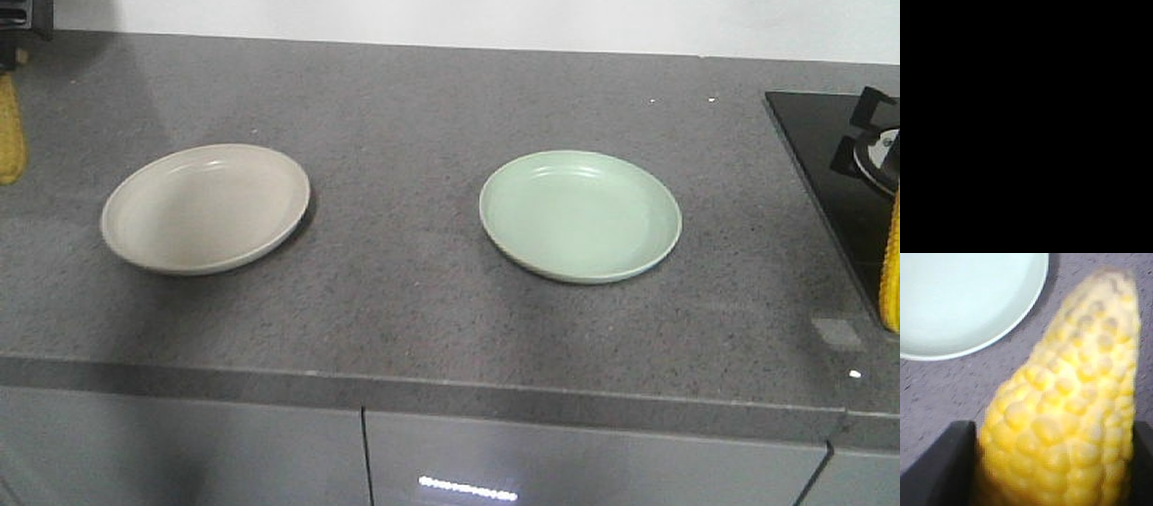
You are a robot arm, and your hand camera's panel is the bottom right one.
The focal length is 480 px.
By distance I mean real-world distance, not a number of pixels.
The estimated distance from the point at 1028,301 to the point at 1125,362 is 322 mm.
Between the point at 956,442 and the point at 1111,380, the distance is 36 mm.
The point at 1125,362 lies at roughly 107 mm from the camera.
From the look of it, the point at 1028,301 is 422 mm from the camera.
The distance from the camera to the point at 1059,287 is 442 mm.
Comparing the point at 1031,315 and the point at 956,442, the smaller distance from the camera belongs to the point at 956,442.
